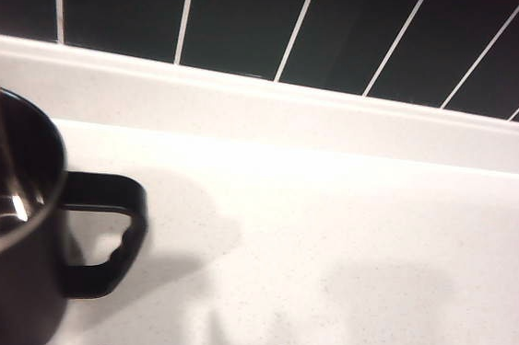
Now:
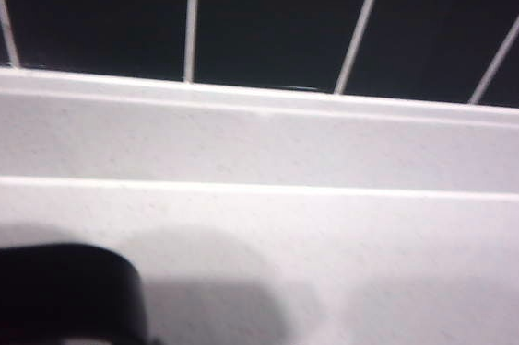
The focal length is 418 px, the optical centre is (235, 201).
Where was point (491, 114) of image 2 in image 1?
[375, 103]
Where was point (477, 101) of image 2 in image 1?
[368, 94]
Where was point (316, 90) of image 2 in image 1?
[261, 77]
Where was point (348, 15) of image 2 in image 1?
[284, 32]
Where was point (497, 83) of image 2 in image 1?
[380, 83]
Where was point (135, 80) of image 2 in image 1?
[140, 60]
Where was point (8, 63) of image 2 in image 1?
[56, 41]
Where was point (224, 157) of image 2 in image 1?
[197, 118]
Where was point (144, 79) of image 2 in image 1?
[146, 60]
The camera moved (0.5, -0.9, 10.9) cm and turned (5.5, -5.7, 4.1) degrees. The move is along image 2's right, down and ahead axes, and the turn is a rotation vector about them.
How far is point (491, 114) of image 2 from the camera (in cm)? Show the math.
Match in image 1: (375, 103)
Lens distortion: small
Without the rotation = (375, 103) rotated by (-5.5, 5.7, -4.1) degrees = (414, 130)
Parallax in x = 414 - 491 = -77 px
Pixels from centre = 414 - 235 = 179 px
Depth = (focal length · move right - pixels from centre · move ahead) / parallax = (418 · 0.5 - 179 · 10.9) / (-77) = (209 - 1951.1) / (-77) = -1742.1 / (-77) = 22.6 cm
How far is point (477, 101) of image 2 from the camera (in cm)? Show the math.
Match in image 1: (368, 94)
Lens distortion: small
Without the rotation = (368, 94) rotated by (-5.5, 5.7, -4.1) degrees = (405, 122)
Parallax in x = 405 - 477 = -72 px
Pixels from centre = 405 - 235 = 170 px
Depth = (focal length · move right - pixels from centre · move ahead) / parallax = (418 · 0.5 - 170 · 10.9) / (-72) = (209 - 1853) / (-72) = -1644 / (-72) = 22.8 cm
